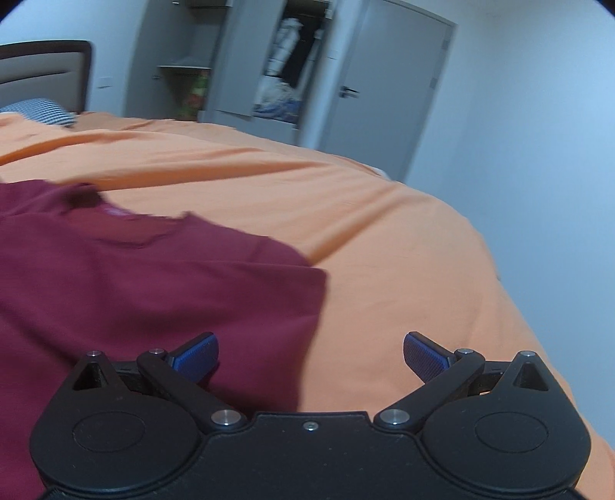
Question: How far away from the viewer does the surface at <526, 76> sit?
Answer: 112 centimeters

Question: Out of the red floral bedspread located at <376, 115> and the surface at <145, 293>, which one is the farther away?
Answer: Red floral bedspread not found

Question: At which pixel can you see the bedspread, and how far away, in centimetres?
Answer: <384, 231>, 37 centimeters

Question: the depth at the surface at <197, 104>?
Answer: 218 centimeters

